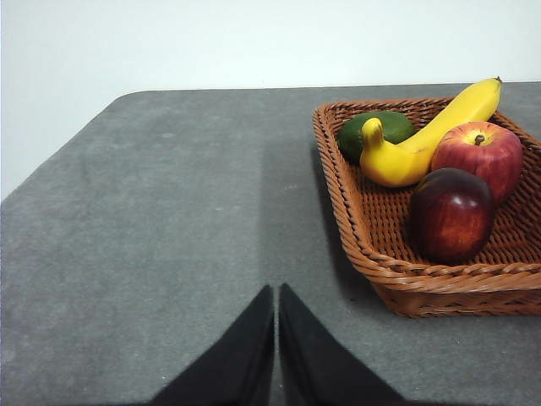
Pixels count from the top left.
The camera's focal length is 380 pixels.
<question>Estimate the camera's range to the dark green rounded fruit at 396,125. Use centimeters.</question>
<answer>39.7 centimetres.</answer>
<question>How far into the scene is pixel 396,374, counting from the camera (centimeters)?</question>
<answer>22.6 centimetres.</answer>
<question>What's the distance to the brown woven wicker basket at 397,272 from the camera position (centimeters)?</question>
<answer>21.0 centimetres.</answer>
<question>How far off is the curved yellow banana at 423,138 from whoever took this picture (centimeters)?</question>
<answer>37.0 centimetres.</answer>
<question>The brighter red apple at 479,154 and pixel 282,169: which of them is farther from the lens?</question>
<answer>Pixel 282,169.</answer>
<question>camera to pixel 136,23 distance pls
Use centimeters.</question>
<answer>64.0 centimetres.</answer>
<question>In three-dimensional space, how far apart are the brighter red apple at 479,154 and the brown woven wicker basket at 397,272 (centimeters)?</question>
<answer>15.5 centimetres.</answer>
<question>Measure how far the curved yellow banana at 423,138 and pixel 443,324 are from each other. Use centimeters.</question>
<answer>18.6 centimetres.</answer>
